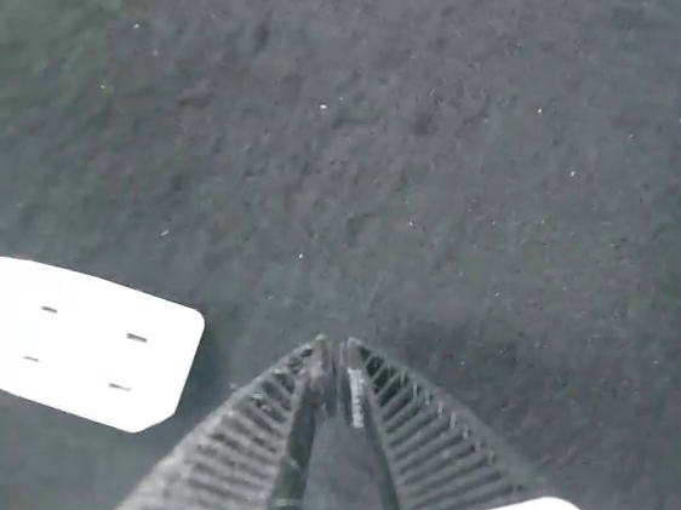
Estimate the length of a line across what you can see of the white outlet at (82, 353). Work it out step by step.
Actual size ≈ 3.2 cm
Edges: (64, 410), (106, 280)
Size in pixels = √((106 − 64)² + (410 − 280)²) = 137 px
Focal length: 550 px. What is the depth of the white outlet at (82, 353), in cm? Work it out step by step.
Distance from the camera = focal length × actual size / size in pixels = 550 × 3.2 / 137 = 12.8 cm
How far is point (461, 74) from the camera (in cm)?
15.0
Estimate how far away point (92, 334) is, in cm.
13.2
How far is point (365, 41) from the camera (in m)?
0.150
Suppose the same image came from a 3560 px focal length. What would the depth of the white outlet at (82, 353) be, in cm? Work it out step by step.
Distance from the camera = focal length × actual size / size in pixels = 3560 × 3.2 / 137 = 83.2 cm
